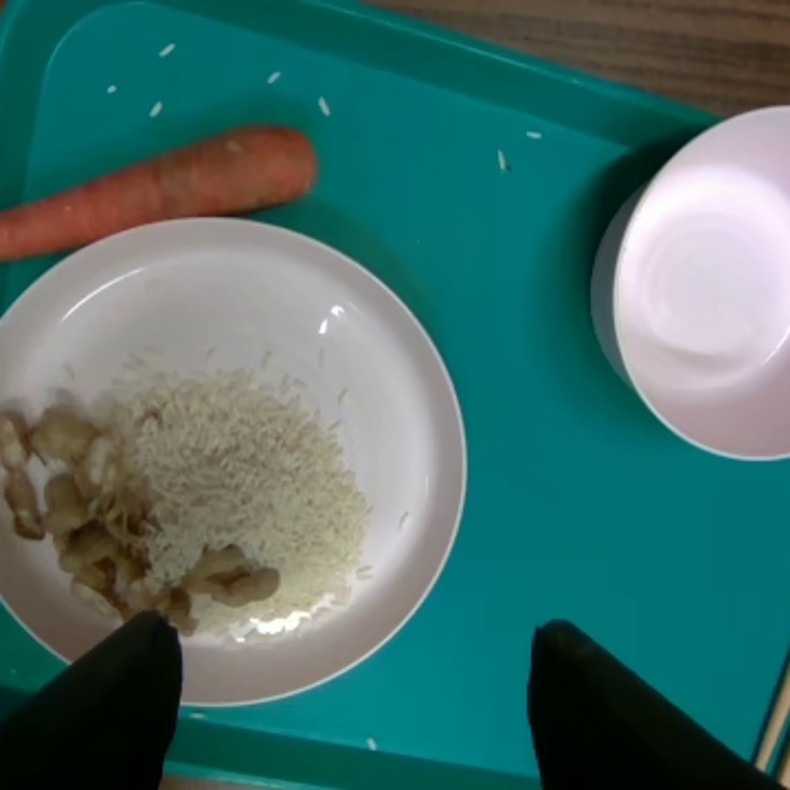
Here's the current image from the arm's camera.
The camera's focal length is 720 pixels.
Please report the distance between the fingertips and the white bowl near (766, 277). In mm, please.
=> Approximately 265 millimeters
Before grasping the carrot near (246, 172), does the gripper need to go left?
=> Yes
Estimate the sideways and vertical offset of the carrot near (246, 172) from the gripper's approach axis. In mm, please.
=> Left by 36 millimeters, up by 35 millimeters
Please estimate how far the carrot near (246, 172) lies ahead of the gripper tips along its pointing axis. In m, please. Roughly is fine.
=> Approximately 0.17 meters
